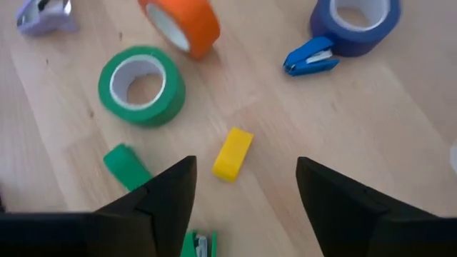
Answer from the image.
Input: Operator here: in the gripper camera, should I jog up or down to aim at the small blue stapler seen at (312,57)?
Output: up
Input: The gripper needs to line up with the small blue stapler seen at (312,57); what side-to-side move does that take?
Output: right 0.05 m
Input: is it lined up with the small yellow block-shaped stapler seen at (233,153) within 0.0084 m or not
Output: no
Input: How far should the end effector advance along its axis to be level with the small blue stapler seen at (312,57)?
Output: 0.09 m
